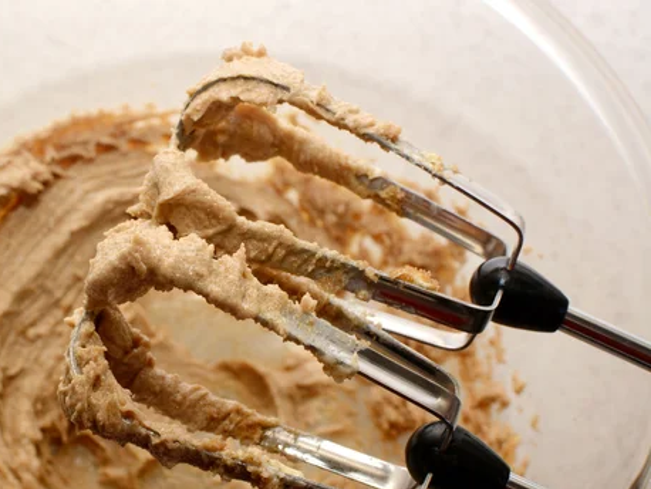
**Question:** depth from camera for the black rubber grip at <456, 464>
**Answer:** I'd say 25.5 centimeters.

